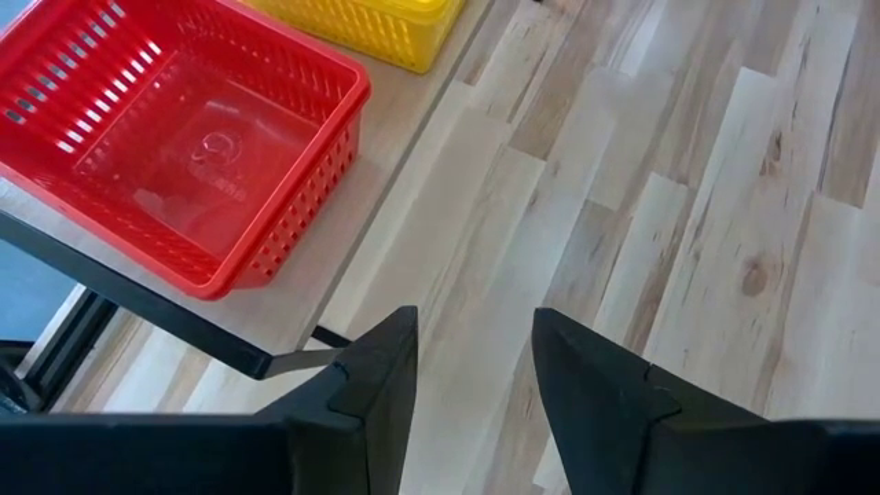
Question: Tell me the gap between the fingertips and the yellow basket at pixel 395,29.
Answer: approximately 18.3 cm

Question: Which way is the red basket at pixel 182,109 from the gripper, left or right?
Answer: left

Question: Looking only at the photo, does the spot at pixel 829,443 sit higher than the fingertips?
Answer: no

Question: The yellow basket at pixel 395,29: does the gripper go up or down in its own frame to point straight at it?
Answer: up

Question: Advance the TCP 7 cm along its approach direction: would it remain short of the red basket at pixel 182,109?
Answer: yes

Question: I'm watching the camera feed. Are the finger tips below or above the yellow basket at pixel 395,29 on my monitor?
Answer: below

